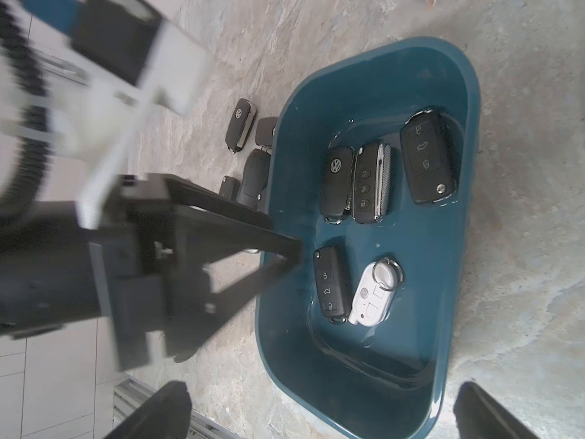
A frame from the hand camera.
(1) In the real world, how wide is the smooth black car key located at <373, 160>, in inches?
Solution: Maybe 1.2 inches.
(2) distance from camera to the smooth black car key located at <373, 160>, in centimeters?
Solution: I'd estimate 23.4 centimeters.
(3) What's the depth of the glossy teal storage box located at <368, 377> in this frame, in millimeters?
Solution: 246 millimeters from the camera.
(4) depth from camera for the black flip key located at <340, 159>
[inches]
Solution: Depth: 10.3 inches.
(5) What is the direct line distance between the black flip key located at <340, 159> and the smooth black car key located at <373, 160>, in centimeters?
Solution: Best guess: 3.8 centimeters.
